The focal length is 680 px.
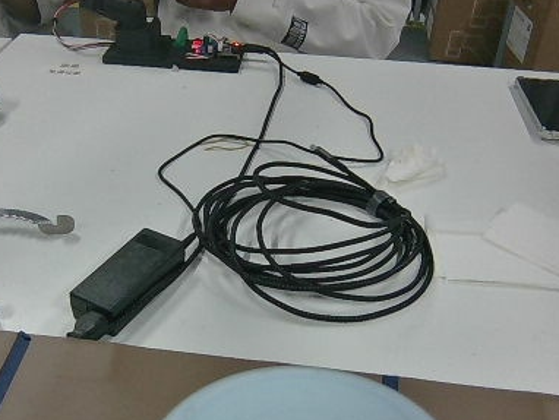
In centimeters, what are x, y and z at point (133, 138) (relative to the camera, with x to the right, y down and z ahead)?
(-17.4, -8.6, 81.1)

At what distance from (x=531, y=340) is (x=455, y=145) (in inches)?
12.54

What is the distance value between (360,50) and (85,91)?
0.529 m

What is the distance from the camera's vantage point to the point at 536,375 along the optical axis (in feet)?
1.763

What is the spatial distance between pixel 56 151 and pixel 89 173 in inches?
2.56

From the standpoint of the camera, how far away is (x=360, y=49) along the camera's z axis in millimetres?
1226

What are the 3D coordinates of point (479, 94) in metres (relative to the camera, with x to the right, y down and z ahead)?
(0.269, -0.156, 0.950)

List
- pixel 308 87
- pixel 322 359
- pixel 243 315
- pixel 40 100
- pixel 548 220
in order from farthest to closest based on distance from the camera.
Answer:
pixel 308 87 > pixel 40 100 > pixel 548 220 > pixel 243 315 > pixel 322 359

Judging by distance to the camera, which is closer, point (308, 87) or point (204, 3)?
point (308, 87)

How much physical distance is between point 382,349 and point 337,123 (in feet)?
1.253

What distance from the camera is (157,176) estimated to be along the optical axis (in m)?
0.744

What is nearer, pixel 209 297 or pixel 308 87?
pixel 209 297

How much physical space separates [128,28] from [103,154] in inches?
11.18

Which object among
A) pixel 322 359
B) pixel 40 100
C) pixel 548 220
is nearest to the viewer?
pixel 322 359

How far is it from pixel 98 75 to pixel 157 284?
476 millimetres

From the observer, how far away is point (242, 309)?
579 mm

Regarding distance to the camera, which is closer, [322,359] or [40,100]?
[322,359]

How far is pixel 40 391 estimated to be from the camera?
1.311ft

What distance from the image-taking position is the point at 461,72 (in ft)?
3.308

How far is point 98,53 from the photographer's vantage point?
3.317 feet

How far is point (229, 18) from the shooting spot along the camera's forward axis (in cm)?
118.5

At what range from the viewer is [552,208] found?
28.69 inches

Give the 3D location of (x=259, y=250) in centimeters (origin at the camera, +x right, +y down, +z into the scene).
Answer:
(-1.8, 3.7, 62.0)
